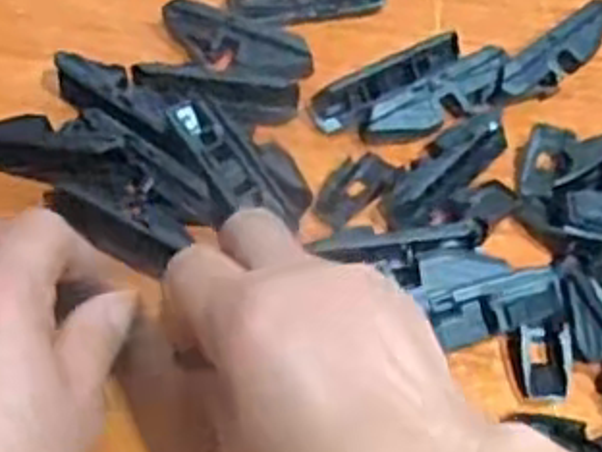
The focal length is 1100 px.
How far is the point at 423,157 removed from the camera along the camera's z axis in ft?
1.596

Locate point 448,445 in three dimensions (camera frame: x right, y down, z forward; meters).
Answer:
(0.042, 0.063, 0.315)

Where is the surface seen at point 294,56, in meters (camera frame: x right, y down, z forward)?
(-0.003, -0.076, 0.504)

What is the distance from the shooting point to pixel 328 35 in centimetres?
52.8

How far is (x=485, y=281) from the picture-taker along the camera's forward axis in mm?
422

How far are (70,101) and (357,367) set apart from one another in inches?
9.39

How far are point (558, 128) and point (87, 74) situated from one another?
20.9 cm

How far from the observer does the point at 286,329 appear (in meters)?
0.332

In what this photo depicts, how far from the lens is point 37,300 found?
35.1 centimetres

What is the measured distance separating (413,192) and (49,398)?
0.622ft

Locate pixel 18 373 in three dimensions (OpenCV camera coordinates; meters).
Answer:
(-0.087, 0.045, 0.335)

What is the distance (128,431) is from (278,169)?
130 mm

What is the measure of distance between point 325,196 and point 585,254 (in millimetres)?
110

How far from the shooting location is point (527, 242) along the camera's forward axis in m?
0.463

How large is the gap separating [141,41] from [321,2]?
0.285 feet

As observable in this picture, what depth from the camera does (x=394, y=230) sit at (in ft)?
1.492

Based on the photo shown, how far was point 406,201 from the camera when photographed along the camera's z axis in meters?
0.464

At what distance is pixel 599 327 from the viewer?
16.20 inches
